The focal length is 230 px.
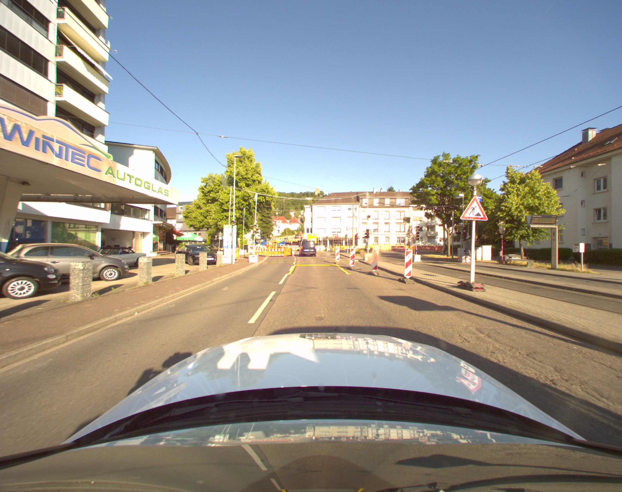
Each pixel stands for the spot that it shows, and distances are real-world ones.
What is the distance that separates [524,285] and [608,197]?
24.3 m

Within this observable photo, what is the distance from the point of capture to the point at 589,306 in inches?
229

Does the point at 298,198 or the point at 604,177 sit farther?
the point at 604,177

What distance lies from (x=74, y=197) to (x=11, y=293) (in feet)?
27.4

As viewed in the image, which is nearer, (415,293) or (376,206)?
(415,293)

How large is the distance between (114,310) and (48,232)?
54.7ft

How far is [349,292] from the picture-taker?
7.33 meters

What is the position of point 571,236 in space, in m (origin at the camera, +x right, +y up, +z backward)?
(26.96, 0.83, -24.52)

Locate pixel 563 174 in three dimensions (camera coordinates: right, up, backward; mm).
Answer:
(26946, 7478, -25312)

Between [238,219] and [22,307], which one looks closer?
[22,307]

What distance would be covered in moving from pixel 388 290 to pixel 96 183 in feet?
40.0

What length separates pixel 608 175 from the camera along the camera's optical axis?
2198 centimetres

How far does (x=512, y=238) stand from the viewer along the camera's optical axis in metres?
18.6

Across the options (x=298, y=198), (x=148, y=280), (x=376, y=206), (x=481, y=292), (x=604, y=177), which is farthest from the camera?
(x=376, y=206)

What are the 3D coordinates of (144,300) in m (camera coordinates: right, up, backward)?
(-4.66, -1.50, -6.35)

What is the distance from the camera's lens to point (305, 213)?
2565 inches

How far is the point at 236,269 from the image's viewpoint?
1411 centimetres

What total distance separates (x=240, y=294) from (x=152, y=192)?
7.13 meters

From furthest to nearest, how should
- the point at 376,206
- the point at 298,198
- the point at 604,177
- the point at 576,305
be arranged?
1. the point at 376,206
2. the point at 604,177
3. the point at 298,198
4. the point at 576,305

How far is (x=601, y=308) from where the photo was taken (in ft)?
18.5

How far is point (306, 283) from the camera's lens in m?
9.16

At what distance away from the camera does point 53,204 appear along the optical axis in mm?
15034

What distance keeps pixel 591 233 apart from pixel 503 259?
1377cm
